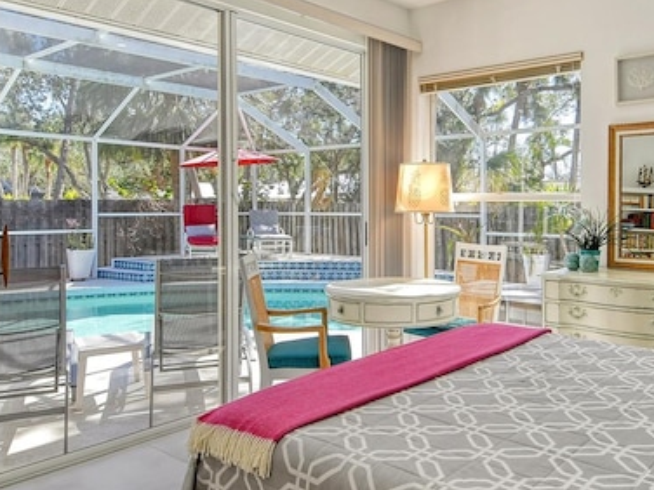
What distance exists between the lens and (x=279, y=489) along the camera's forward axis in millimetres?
1422

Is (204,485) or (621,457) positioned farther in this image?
(204,485)

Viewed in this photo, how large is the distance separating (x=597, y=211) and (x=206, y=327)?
2.51 metres

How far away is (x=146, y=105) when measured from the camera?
3.34 m

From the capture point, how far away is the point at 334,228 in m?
4.28

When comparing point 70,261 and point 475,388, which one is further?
point 70,261

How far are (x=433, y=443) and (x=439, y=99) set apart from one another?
358cm

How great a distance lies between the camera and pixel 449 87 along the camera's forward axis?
4342 mm

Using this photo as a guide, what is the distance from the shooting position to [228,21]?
3484 mm

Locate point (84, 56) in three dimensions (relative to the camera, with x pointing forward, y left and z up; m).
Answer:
(3.13, 1.22, 0.96)

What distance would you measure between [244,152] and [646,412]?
8.80 ft

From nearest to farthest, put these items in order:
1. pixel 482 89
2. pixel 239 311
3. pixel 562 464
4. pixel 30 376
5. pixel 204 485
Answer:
pixel 562 464 → pixel 204 485 → pixel 30 376 → pixel 239 311 → pixel 482 89

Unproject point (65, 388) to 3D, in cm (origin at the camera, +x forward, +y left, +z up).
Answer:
(314, 127, -70)

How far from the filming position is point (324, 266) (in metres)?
4.28

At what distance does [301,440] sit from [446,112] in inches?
139

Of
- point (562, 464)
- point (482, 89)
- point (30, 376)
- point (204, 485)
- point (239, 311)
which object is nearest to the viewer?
point (562, 464)

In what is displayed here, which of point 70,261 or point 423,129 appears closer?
point 70,261

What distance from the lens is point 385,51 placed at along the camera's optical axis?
14.4ft

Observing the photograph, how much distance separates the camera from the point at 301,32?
3.92m

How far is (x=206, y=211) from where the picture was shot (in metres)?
3.47

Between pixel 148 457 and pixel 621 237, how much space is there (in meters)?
2.93

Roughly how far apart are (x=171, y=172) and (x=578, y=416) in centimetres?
256

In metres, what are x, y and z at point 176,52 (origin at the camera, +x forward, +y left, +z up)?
(3.41, 0.83, 1.08)
